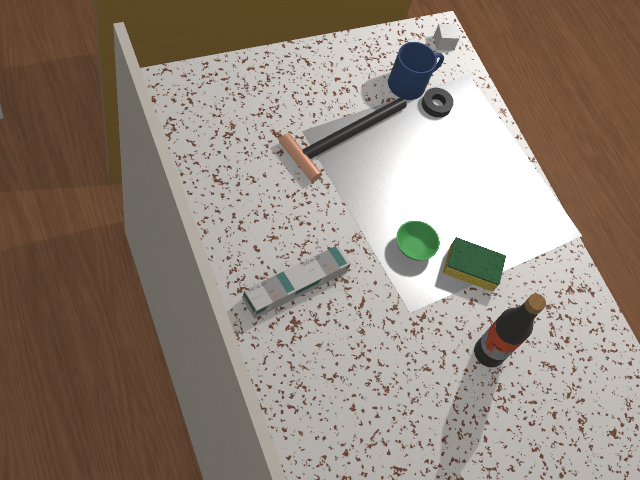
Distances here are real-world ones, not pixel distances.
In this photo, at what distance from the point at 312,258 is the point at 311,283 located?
0.051m

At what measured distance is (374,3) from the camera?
2161 mm

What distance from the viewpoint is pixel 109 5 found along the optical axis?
1834 millimetres

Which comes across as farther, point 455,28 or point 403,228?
point 455,28

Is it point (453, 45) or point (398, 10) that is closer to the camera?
point (453, 45)

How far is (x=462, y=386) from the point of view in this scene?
156.8 cm

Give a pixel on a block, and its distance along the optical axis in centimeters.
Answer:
(446, 37), 191.3 centimeters

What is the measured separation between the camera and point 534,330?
64.87 inches

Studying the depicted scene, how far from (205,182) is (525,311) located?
0.659 meters

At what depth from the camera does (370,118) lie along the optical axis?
70.44 inches

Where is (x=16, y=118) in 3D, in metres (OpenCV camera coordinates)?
(-0.878, -0.352, 2.495)

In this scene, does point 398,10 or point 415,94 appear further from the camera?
point 398,10

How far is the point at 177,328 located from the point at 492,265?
2.262 feet

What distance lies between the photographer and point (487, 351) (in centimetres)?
155.3

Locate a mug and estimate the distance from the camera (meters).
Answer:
(415, 60), 1.868 meters

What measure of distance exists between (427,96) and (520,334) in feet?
2.023

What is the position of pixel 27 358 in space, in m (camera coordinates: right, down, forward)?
(-0.736, 0.298, 2.170)

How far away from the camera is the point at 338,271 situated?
1.603 metres

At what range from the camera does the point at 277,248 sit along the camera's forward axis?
163.7 centimetres
